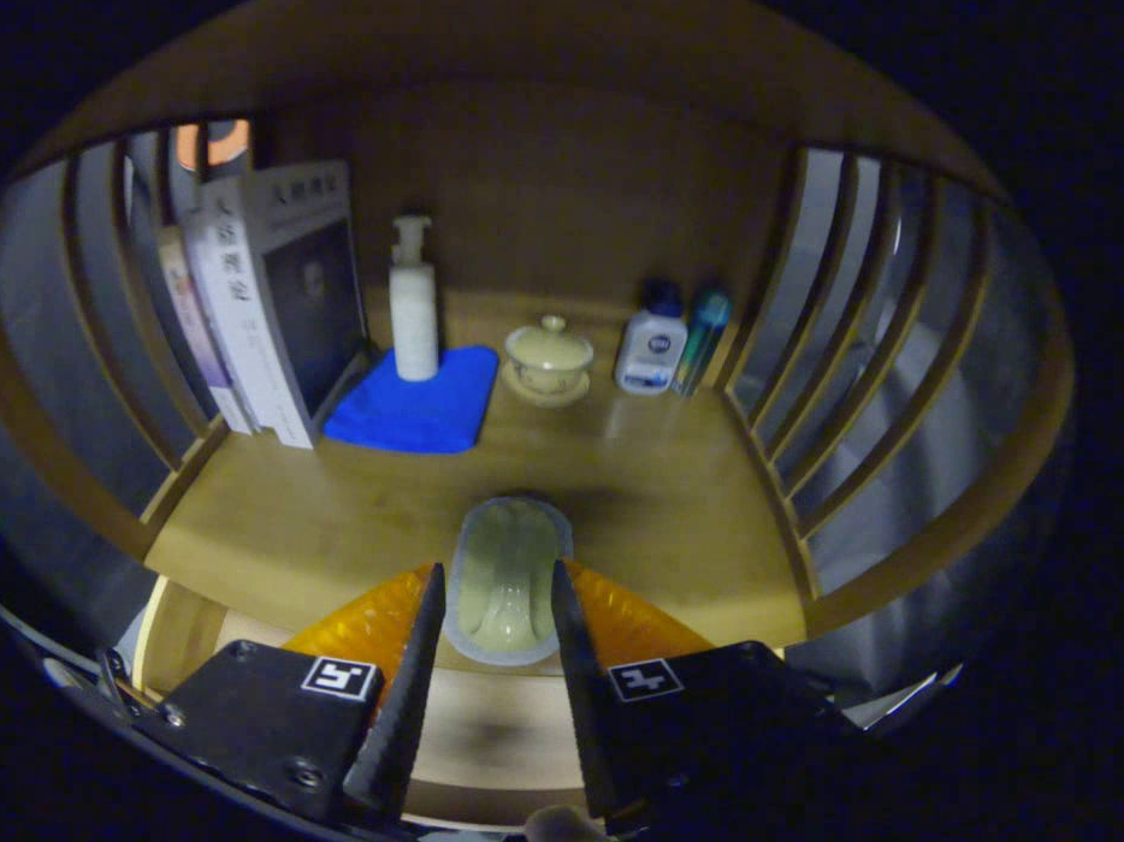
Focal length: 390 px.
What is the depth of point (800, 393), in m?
0.256
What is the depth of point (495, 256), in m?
0.347
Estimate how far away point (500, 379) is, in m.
0.412
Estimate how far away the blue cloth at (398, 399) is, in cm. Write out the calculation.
True size ≈ 13.7 cm
Endpoints: (342, 399), (487, 399)
Size in pixels = 487 - 342 = 145 px
Depth = focal length * true size / size in pixels = 390 * 13.7 / 145 = 36.8 cm
